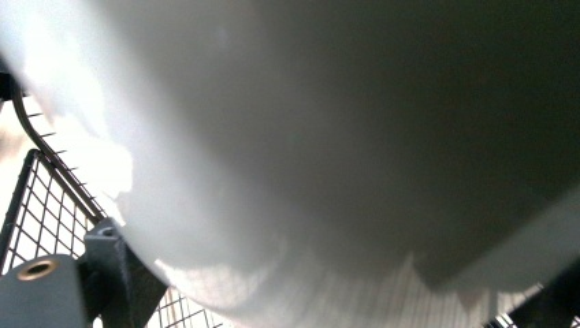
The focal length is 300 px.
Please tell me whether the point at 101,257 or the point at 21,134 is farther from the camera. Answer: point at 21,134
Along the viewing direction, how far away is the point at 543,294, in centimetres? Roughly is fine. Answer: 7
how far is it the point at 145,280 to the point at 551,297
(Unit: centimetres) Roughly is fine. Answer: 9
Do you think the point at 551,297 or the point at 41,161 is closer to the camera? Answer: point at 551,297
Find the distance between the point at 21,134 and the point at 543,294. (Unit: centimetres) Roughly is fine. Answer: 46
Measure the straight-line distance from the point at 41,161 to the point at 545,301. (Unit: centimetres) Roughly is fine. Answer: 21
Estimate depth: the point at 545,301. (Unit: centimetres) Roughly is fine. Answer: 7
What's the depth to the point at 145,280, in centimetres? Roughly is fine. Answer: 7
